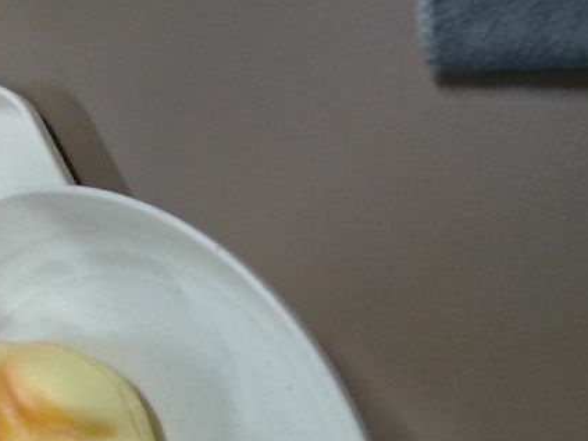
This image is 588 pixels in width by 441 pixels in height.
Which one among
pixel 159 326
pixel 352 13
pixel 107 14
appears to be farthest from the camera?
pixel 107 14

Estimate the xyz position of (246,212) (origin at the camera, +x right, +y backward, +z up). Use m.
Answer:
(-0.019, -0.257, 0.003)

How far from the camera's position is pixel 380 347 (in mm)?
236

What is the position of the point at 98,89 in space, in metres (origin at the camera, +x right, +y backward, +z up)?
(-0.085, -0.290, 0.057)

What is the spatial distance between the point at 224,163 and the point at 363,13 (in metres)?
0.080

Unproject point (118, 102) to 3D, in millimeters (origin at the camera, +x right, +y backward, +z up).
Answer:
(-75, -285, 51)

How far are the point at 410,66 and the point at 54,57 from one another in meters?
0.166

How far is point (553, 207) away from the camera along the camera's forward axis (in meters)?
0.211

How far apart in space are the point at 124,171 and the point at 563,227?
179 mm

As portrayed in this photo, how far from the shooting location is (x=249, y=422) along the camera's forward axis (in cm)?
20.3

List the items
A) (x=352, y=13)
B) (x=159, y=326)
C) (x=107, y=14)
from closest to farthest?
1. (x=159, y=326)
2. (x=352, y=13)
3. (x=107, y=14)

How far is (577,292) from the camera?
0.208 m

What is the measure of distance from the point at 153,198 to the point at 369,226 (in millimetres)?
94

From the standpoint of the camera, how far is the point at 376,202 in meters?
0.238

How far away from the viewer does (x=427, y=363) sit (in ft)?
0.756

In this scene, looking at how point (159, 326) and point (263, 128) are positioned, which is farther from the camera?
point (263, 128)

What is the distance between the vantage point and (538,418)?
21.3 cm

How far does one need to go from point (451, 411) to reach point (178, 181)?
0.141 metres

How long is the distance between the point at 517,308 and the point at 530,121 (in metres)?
0.064

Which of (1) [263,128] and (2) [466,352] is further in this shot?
(1) [263,128]

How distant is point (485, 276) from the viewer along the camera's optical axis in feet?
0.728

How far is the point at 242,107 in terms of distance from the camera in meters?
0.261

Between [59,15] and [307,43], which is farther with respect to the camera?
[59,15]
